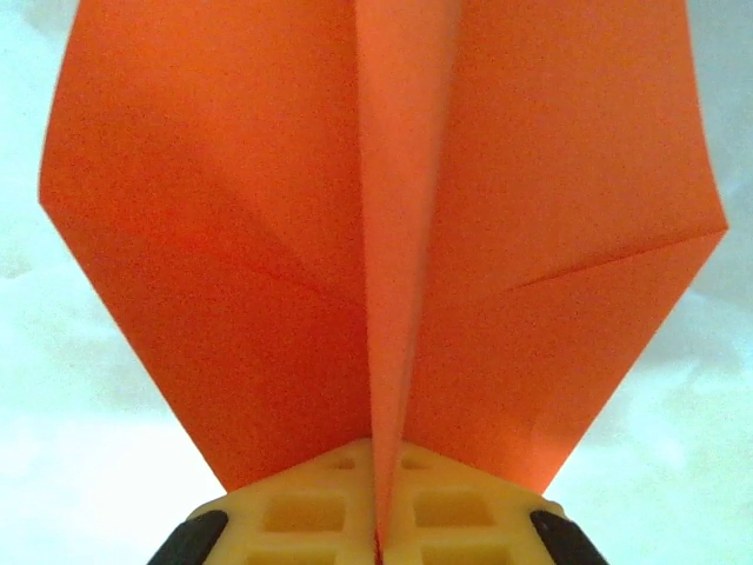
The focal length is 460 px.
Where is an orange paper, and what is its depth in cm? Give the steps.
Pixel: (220, 167)
Edge pixels: (85, 270), (697, 270)
Span in the image = 697 − 85 = 612 px
Real span ≈ 11.3 cm
Distance = focal length × real span ÷ span in the image = 460 × 11.3 ÷ 612 = 8.5 cm
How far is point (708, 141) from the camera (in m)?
0.083
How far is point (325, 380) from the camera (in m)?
0.088
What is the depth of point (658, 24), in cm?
7.5
